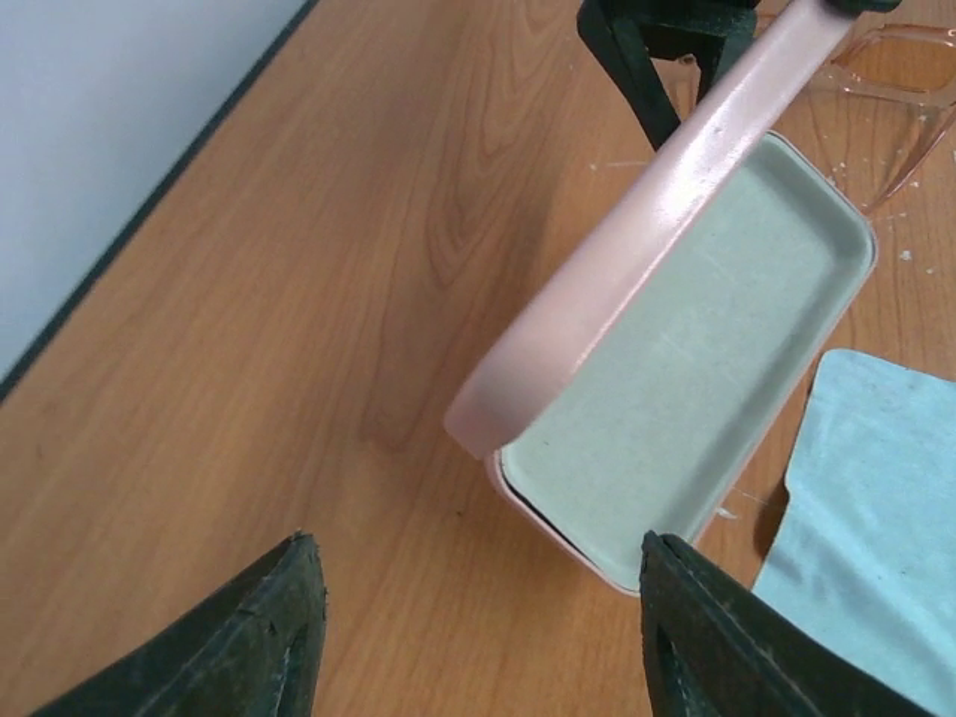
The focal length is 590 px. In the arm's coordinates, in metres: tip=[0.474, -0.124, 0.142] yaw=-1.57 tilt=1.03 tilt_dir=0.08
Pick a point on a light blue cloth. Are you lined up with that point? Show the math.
Light blue cloth: pixel (858, 571)
Spot straight below the gripper: (533, 669)
Gap right in the image ≈ 0.116 m
Gap up in the image ≈ 0.030 m
Image right, in the arm's axes = (cos(yaw), sin(yaw)) = (cos(-1.57), sin(-1.57)) = (0.001, -1.000)
Image up, in the arm's axes = (-sin(yaw), cos(yaw)) = (1.000, 0.001)
Move = gap right × image right + gap up × image up = 0.116 × (0.001, -1.000) + 0.030 × (1.000, 0.001) = (0.030, -0.116) m
Goal = tip + move = (0.474, -0.124) + (0.030, -0.116) = (0.504, -0.240) m
Distance to move = √(0.030² + (-0.116)²) = 0.120 m
Lined up (within 0.02 m)? 0.120 ≥ 0.02, so no
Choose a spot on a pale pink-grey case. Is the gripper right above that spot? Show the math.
Pale pink-grey case: pixel (622, 404)
Spot straight below the gripper: (533, 669)
Gap right in the image ≈ 0.035 m
Gap up in the image ≈ 0.068 m
Image right, in the arm's axes = (cos(yaw), sin(yaw)) = (cos(-1.57), sin(-1.57)) = (0.001, -1.000)
Image up, in the arm's axes = (-sin(yaw), cos(yaw)) = (1.000, 0.001)
Move = gap right × image right + gap up × image up = 0.035 × (0.001, -1.000) + 0.068 × (1.000, 0.001) = (0.068, -0.035) m
Goal = tip + move = (0.474, -0.124) + (0.068, -0.035) = (0.542, -0.159) m
Distance to move = √(0.068² + (-0.035)²) = 0.076 m
Lined up (within 0.02 m)? 0.076 ≥ 0.02, so no
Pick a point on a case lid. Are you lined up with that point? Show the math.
Case lid: pixel (542, 350)
Spot straight below the gripper: (533, 669)
Gap right in the image ≈ 0.012 m
Gap up in the image ≈ 0.038 m
Image right, in the arm's axes = (cos(yaw), sin(yaw)) = (cos(-1.57), sin(-1.57)) = (0.001, -1.000)
Image up, in the arm's axes = (-sin(yaw), cos(yaw)) = (1.000, 0.001)
Move = gap right × image right + gap up × image up = 0.012 × (0.001, -1.000) + 0.038 × (1.000, 0.001) = (0.038, -0.012) m
Goal = tip + move = (0.474, -0.124) + (0.038, -0.012) = (0.512, -0.136) m
Distance to move = √(0.038² + (-0.012)²) = 0.040 m
Lined up (within 0.02 m)? 0.040 ≥ 0.02, so no
